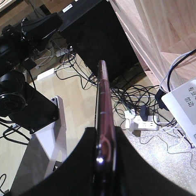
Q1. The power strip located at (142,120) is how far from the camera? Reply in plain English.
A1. Around 127.3 cm.

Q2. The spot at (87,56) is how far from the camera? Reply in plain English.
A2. Around 138.0 cm.

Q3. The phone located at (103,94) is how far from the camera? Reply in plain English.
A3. Around 9.0 cm.

